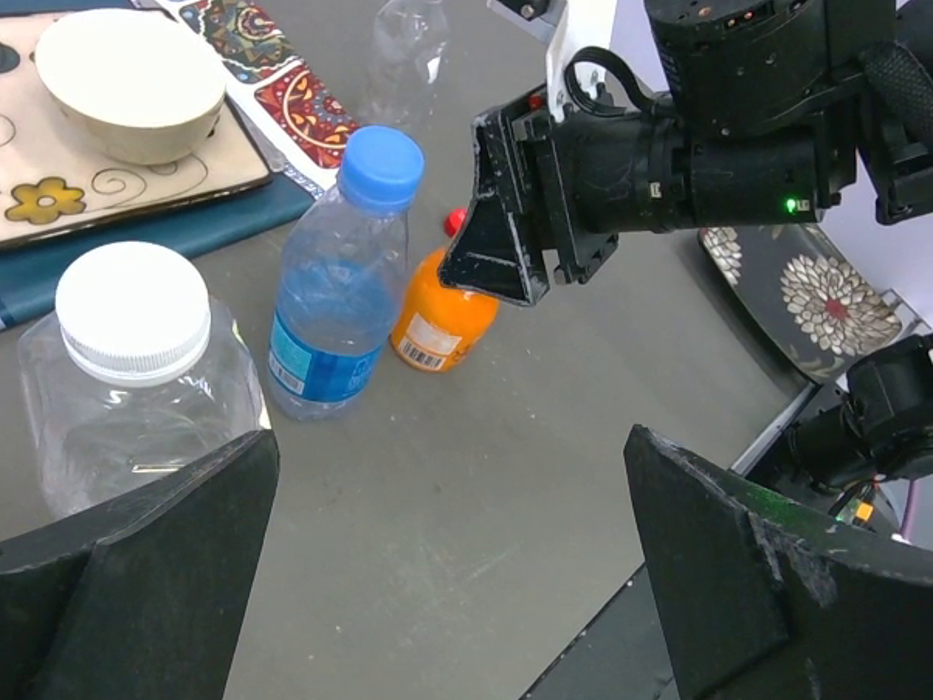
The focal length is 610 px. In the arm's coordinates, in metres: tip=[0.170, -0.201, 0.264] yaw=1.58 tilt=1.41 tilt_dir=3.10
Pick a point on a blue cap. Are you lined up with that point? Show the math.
Blue cap: pixel (380, 177)
Where the gripper would land if lowered straight down: (318, 604)
Gap right in the picture: about -0.017 m (as if seen from straight overhead; perspective puts the point's pixel right of the landing spot)
Gap up in the picture: about 0.121 m
Picture right, in the arm's axes = (cos(yaw), sin(yaw)) = (cos(1.58), sin(1.58)) = (-0.009, 1.000)
Picture up, in the arm's axes = (-sin(yaw), cos(yaw)) = (-1.000, -0.009)
Move = gap right * picture right + gap up * picture up = -0.017 * (-0.009, 1.000) + 0.121 * (-1.000, -0.009) = (-0.121, -0.018) m
New position = tip + move = (0.170, -0.201) + (-0.121, -0.018) = (0.049, -0.219) m
Distance to move = sqrt((-0.121)^2 + (-0.018)^2) = 0.122 m
Lined up (within 0.02 m)? 0.122 >= 0.02, so no
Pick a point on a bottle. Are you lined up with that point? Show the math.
Bottle: pixel (346, 267)
Where the gripper would land if lowered straight down: (318, 604)
Gap right in the picture: about -0.022 m (as if seen from straight overhead; perspective puts the point's pixel right of the landing spot)
Gap up in the picture: about 0.116 m
Picture right, in the arm's axes = (cos(yaw), sin(yaw)) = (cos(1.58), sin(1.58)) = (-0.009, 1.000)
Picture up, in the arm's axes = (-sin(yaw), cos(yaw)) = (-1.000, -0.009)
Move = gap right * picture right + gap up * picture up = -0.022 * (-0.009, 1.000) + 0.116 * (-1.000, -0.009) = (-0.116, -0.023) m
New position = tip + move = (0.170, -0.201) + (-0.116, -0.023) = (0.054, -0.224) m
Distance to move = sqrt((-0.116)^2 + (-0.023)^2) = 0.118 m
Lined up (within 0.02 m)? 0.118 >= 0.02, so no
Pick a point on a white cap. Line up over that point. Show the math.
White cap: pixel (132, 302)
Where the gripper would land if lowered straight down: (318, 604)
Gap right in the picture: about -0.085 m
Gap up in the picture: about 0.041 m
Picture right, in the arm's axes = (cos(yaw), sin(yaw)) = (cos(1.58), sin(1.58)) = (-0.009, 1.000)
Picture up, in the arm's axes = (-sin(yaw), cos(yaw)) = (-1.000, -0.009)
Move = gap right * picture right + gap up * picture up = -0.085 * (-0.009, 1.000) + 0.041 * (-1.000, -0.009) = (-0.040, -0.085) m
New position = tip + move = (0.170, -0.201) + (-0.040, -0.085) = (0.130, -0.286) m
Distance to move = sqrt((-0.040)^2 + (-0.085)^2) = 0.094 m
Lined up to begin with (within 0.02 m)? 0.094 >= 0.02, so no
